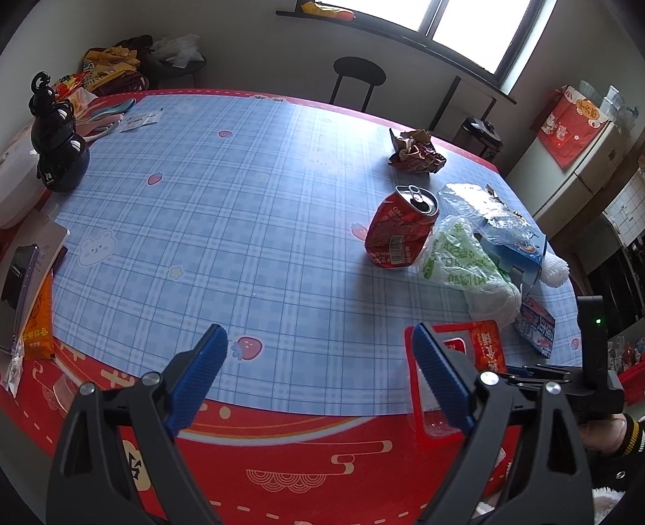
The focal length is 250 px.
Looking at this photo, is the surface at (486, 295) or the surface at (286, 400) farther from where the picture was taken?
The surface at (486, 295)
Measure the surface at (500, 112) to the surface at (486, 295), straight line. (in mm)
1748 mm
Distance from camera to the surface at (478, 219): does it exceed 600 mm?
Nope
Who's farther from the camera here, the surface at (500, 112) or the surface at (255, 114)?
The surface at (500, 112)
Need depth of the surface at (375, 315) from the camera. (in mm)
283 mm
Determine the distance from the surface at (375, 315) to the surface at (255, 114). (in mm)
454 mm
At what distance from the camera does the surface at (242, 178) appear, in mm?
347 mm
